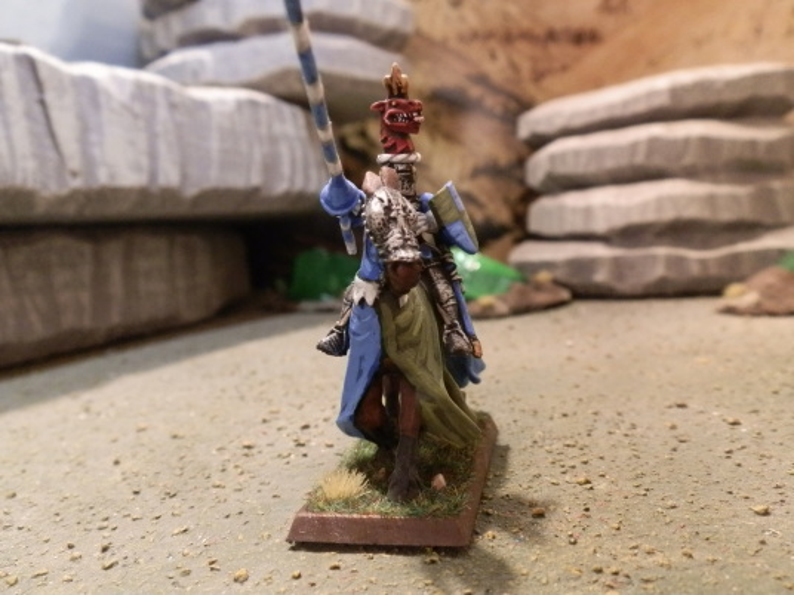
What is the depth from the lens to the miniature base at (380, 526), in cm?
10.9
